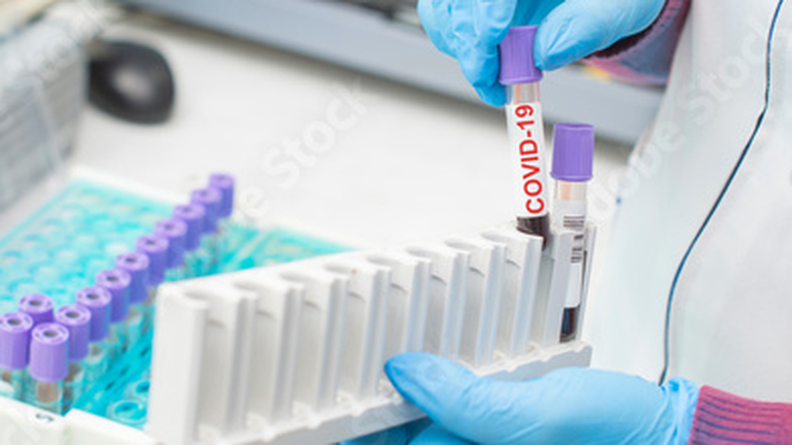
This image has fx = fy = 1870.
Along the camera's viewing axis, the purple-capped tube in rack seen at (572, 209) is 77.5 centimeters out.
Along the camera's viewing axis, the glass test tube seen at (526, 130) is 76.0 centimeters out.
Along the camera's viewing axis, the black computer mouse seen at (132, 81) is 114.9 centimeters out.
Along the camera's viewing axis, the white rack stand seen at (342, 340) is 72.0 centimeters out.
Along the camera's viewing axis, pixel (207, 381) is 68.6 centimeters out.
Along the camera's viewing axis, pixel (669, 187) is 91.1 centimeters out.
